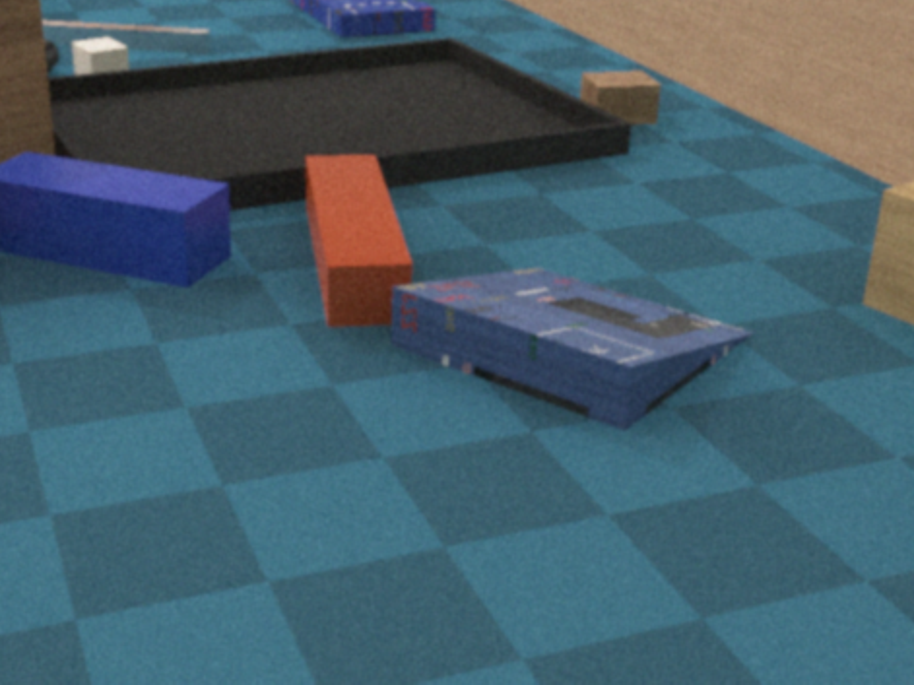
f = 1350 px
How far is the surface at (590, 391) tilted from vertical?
Around 0°
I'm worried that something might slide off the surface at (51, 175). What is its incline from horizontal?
Around 0°
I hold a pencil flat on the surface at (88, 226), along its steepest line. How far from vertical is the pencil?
Around 0°
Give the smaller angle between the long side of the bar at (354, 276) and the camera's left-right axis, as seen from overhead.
Around 81°
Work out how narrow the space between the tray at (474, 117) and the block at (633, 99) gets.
Around 10 mm
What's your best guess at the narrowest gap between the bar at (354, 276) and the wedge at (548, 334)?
Around 6 mm
